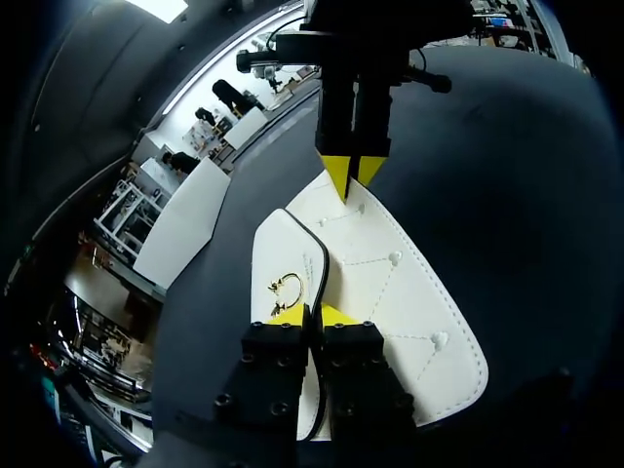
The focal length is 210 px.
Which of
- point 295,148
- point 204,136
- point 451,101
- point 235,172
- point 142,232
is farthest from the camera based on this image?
point 204,136

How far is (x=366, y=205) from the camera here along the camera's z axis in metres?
0.14

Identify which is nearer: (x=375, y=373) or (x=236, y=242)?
(x=375, y=373)

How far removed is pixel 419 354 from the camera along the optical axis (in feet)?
0.24

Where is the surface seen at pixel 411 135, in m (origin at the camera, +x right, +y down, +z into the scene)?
(0.136, -0.132, 0.234)

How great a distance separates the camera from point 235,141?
1.40m

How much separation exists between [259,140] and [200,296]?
34.46 inches

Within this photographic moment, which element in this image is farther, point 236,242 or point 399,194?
point 236,242

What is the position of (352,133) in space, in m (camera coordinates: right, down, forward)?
(0.028, -0.069, 0.129)

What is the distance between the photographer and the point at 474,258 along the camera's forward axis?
11.2 cm

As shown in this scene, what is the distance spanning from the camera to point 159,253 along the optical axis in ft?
1.53

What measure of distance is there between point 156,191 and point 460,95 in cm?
552.0

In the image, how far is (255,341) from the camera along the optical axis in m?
0.07

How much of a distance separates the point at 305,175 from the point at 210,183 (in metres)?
0.44

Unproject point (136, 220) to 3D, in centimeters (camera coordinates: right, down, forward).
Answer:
(-348.7, -23.6, 302.2)

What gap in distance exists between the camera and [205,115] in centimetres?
418.5

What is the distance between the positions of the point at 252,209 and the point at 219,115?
5621 millimetres

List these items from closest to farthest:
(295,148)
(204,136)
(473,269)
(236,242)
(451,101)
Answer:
(473,269) < (451,101) < (236,242) < (295,148) < (204,136)

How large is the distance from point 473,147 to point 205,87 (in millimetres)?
6076

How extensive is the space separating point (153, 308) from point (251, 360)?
413.4cm

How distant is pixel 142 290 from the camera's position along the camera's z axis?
2475 millimetres

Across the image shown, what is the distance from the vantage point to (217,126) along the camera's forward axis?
182.53 inches

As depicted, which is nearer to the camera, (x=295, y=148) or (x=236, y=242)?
(x=236, y=242)
